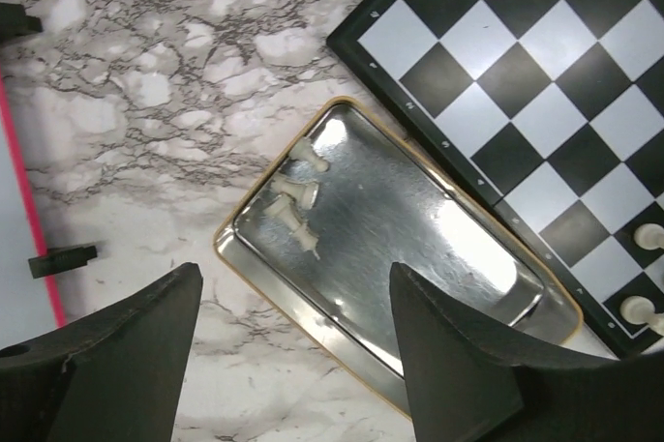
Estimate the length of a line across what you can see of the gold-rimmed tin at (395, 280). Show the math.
Real size: about 14.2 cm
Endpoints: (332, 354), (468, 196)
Size in the image = sqrt((468 - 332)^2 + (354 - 196)^2) = 208 px
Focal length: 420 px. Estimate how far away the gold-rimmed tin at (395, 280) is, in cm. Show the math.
Distance = focal length * real size / size in the image = 420 * 14.2 / 208 = 28.7 cm
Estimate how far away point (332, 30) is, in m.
0.257
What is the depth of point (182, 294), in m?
0.124
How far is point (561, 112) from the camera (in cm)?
24.3
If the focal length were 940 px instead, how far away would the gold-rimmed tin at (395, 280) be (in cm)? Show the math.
Distance = focal length * real size / size in the image = 940 * 14.2 / 208 = 64.2 cm
